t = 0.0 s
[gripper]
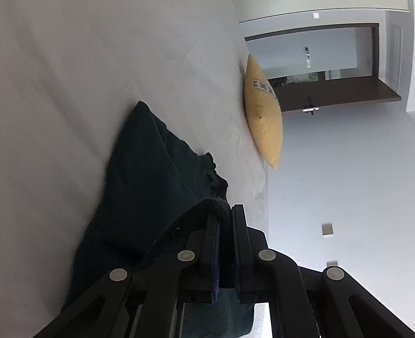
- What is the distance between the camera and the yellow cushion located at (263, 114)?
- 81.6 cm
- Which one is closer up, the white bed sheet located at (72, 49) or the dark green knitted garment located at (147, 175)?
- The white bed sheet
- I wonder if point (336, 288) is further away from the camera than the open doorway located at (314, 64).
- No
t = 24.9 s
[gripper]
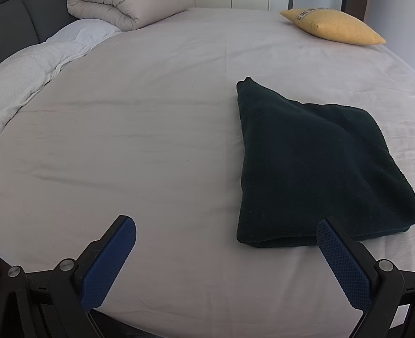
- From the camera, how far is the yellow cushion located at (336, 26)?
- 63.8 cm
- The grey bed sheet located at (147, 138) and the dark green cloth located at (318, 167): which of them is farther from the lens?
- The grey bed sheet
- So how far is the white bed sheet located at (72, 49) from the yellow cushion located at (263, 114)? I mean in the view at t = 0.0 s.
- 74.2 cm
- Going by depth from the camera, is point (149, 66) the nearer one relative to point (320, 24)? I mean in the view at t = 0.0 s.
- Yes
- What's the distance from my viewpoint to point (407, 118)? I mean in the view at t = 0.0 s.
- 179.6 cm
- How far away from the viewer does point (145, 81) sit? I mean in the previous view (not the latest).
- 29.1 cm
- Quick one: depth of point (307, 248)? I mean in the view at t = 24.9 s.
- 21.5 cm
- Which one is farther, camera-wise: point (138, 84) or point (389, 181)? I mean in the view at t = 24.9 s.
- Point (138, 84)
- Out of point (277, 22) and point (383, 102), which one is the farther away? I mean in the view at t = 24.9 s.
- Point (277, 22)
